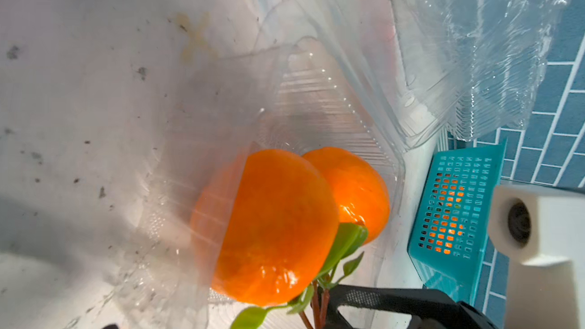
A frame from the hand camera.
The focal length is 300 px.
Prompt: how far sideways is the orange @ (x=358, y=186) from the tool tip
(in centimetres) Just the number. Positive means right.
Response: +4.8

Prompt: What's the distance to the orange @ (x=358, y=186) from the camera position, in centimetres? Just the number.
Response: 16.4

